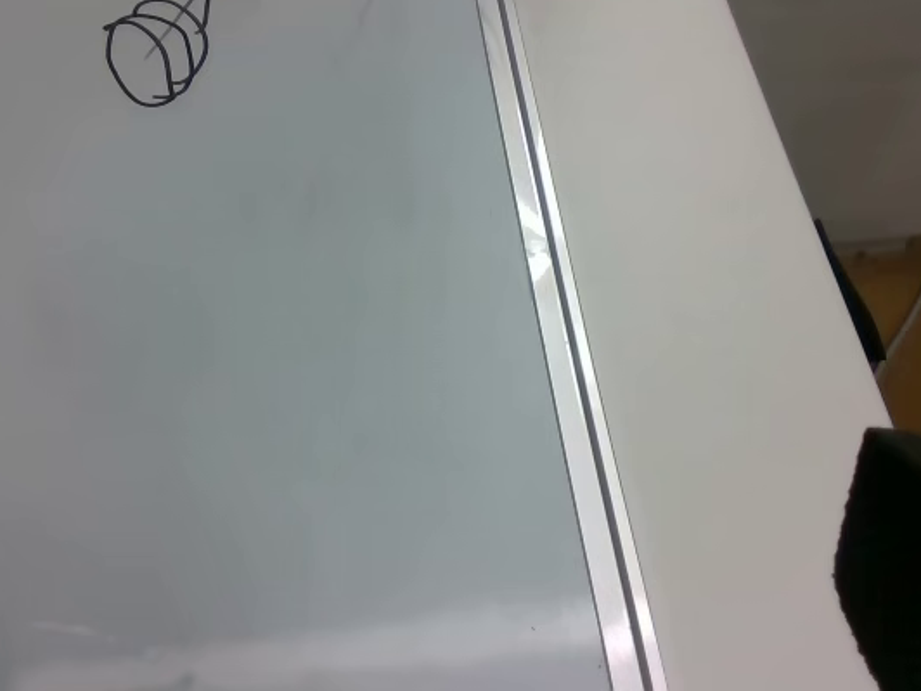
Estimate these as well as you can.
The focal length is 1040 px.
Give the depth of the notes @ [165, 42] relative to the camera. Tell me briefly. Maybe 474 mm.
